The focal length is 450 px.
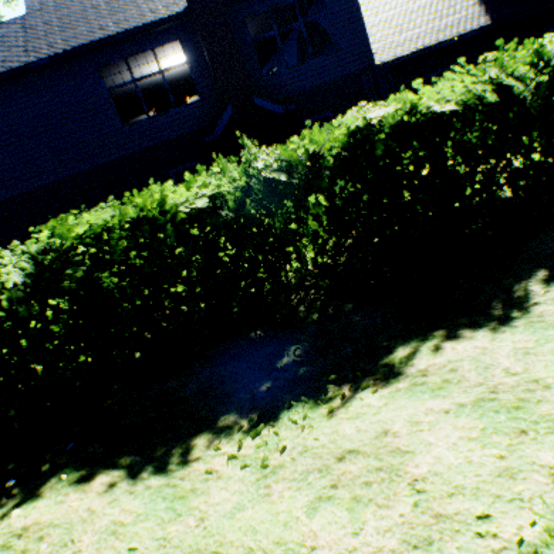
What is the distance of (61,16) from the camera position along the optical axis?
49.3 feet

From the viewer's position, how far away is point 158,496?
4152 mm

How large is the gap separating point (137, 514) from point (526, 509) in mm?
3015

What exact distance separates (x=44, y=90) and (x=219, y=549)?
14793 millimetres

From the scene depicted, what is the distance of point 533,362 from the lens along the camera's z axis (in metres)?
4.22

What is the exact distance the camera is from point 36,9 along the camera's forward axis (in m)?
15.6

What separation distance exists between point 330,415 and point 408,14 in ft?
58.4

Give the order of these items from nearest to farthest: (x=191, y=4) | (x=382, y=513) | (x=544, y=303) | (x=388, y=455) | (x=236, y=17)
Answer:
1. (x=382, y=513)
2. (x=388, y=455)
3. (x=544, y=303)
4. (x=191, y=4)
5. (x=236, y=17)

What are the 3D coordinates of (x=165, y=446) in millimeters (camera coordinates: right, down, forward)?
(-1216, 1831, 4902)

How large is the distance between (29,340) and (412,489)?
509 cm

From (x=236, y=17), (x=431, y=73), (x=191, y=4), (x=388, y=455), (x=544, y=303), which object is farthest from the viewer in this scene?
(x=431, y=73)

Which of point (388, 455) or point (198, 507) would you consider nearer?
point (388, 455)

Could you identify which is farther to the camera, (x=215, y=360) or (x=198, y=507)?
(x=215, y=360)

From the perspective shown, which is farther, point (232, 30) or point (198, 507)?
point (232, 30)

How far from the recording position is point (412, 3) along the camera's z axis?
17.9 m

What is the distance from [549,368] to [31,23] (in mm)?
17996

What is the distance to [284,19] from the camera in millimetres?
18666

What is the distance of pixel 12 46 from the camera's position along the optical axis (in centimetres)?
1424

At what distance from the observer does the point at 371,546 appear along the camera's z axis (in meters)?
2.98

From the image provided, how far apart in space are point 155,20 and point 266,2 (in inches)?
146

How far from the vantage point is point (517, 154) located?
7236 millimetres

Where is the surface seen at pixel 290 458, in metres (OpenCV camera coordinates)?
(0.11, 1.63, 4.13)

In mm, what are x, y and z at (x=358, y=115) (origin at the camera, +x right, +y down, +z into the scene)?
(1146, -2296, 6468)
